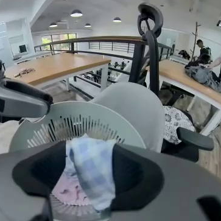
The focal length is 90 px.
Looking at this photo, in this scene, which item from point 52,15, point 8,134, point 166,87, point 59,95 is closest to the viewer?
point 8,134

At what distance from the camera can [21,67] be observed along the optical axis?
615 millimetres

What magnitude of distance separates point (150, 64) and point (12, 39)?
5.446 meters

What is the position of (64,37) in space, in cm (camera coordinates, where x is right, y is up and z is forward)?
(-283.2, 480.8, 442.0)

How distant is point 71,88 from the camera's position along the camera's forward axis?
192.2cm

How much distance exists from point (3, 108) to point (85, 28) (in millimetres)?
6949

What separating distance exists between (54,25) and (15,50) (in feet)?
8.774

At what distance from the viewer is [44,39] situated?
363.4cm

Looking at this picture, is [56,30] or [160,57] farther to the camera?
[56,30]

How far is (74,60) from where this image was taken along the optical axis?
79.2cm

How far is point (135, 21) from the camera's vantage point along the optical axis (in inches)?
155.38

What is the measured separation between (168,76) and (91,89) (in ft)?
4.250

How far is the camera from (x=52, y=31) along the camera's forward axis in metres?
3.523

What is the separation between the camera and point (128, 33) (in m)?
4.470

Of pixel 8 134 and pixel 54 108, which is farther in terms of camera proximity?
pixel 8 134

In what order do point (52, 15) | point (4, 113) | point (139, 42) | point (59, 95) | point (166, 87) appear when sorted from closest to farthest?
point (4, 113) < point (139, 42) < point (59, 95) < point (166, 87) < point (52, 15)

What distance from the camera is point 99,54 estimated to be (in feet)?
3.746

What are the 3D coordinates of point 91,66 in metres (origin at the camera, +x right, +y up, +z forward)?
(-0.157, 0.378, 0.724)

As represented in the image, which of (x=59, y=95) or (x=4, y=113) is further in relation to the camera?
(x=59, y=95)

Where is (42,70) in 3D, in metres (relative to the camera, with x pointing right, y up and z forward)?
(-0.511, 0.308, 0.539)

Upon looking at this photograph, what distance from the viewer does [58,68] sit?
58.6 cm

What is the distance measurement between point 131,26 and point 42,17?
510.7cm

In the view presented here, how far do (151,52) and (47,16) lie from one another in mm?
6399
